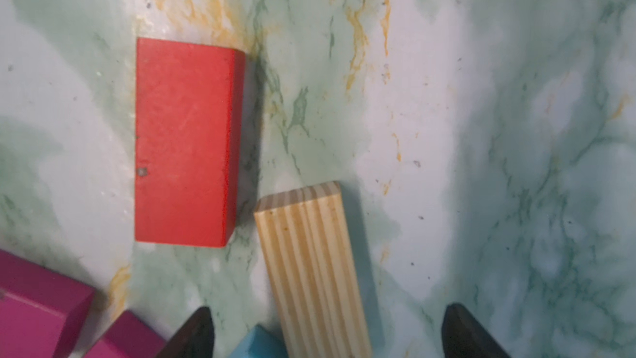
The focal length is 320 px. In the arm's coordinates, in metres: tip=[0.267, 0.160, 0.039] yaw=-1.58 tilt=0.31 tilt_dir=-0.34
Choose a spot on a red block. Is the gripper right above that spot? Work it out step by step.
Red block: pixel (190, 78)
Going straight down, the gripper lands at: (316, 289)
Gap right in the picture ≈ -0.039 m
Gap up in the picture ≈ 0.067 m
Picture right, in the arm's axes = (cos(yaw), sin(yaw)) = (cos(-1.58), sin(-1.58)) = (-0.009, -1.000)
Picture up, in the arm's axes = (-sin(yaw), cos(yaw)) = (1.000, -0.009)
Move = gap right * picture right + gap up * picture up = -0.039 * (-0.009, -1.000) + 0.067 * (1.000, -0.009) = (0.067, 0.038) m
Target = tip + move = (0.267, 0.160) + (0.067, 0.038) = (0.334, 0.198) m
Distance to move = sqrt(0.067^2 + 0.038^2) = 0.077 m
Lined up (within 0.02 m)? 0.077 >= 0.02, so no
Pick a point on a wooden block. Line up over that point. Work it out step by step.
Wooden block: pixel (300, 217)
Going straight down, the gripper lands at: (316, 289)
Gap right in the picture ≈ -0.006 m
Gap up in the picture ≈ 0.025 m
Picture right, in the arm's axes = (cos(yaw), sin(yaw)) = (cos(-1.58), sin(-1.58)) = (-0.009, -1.000)
Picture up, in the arm's axes = (-sin(yaw), cos(yaw)) = (1.000, -0.009)
Move = gap right * picture right + gap up * picture up = -0.006 * (-0.009, -1.000) + 0.025 * (1.000, -0.009) = (0.025, 0.006) m
Target = tip + move = (0.267, 0.160) + (0.025, 0.006) = (0.292, 0.166) m
Distance to move = sqrt(0.025^2 + 0.006^2) = 0.026 m
Lined up before moving (within 0.02 m)? 0.026 >= 0.02, so no
